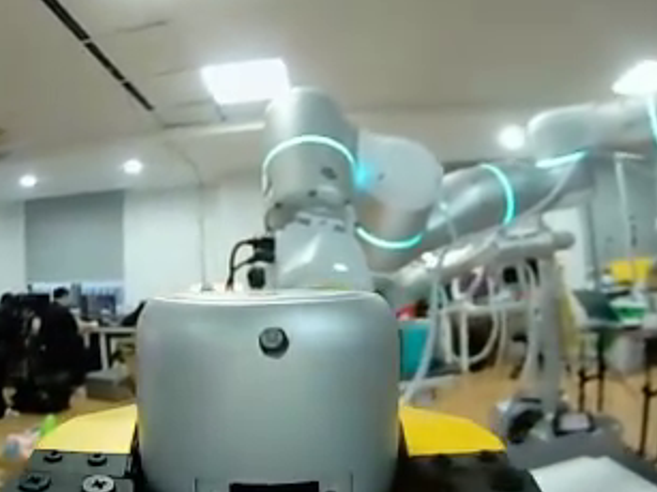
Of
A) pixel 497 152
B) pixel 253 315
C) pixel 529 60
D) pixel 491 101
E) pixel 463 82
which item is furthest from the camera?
pixel 497 152

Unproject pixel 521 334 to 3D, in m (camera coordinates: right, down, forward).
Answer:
(2.134, 0.992, 4.631)

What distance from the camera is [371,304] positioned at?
83mm

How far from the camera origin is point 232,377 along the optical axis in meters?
0.074

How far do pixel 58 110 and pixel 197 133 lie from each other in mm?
1285

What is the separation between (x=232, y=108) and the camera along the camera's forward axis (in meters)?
3.662

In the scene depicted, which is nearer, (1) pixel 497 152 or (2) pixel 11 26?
(2) pixel 11 26

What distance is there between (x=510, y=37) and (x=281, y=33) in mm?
1610

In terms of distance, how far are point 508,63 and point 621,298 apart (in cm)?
263.8

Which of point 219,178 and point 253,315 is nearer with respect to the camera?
point 253,315

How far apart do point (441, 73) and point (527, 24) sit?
0.868m

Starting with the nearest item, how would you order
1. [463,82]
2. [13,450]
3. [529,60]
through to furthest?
[13,450] → [529,60] → [463,82]

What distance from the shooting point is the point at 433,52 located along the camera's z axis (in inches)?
117.63

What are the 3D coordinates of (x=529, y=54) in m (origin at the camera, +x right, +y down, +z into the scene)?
(1.579, -1.423, 3.011)

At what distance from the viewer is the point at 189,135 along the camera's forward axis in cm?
390.2

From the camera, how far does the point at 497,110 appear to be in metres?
4.055

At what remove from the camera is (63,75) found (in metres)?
2.592

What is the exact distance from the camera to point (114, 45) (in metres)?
2.392

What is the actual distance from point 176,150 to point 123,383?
7.827ft

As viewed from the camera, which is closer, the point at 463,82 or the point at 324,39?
the point at 324,39

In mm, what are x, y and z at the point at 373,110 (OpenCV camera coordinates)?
(416, -1203, 3909)

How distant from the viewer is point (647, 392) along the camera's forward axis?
64.62 inches

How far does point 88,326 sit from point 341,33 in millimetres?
4081
